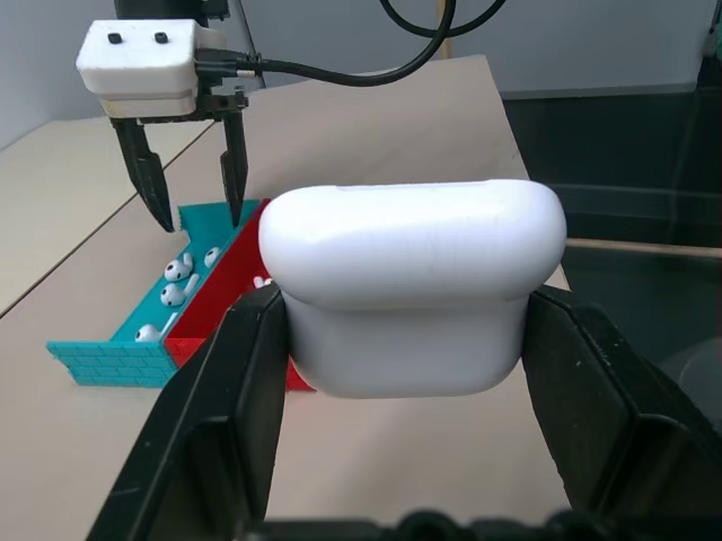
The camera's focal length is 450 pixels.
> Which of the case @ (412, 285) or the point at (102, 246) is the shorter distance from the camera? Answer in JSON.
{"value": "case @ (412, 285)"}
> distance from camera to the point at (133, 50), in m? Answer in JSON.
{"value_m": 0.193}
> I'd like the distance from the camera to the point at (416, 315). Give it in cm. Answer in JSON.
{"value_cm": 8.4}
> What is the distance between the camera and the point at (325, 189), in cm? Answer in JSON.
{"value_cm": 7.8}
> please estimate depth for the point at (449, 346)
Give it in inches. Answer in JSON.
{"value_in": 3.4}
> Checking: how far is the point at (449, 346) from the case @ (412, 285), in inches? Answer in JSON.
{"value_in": 0.8}
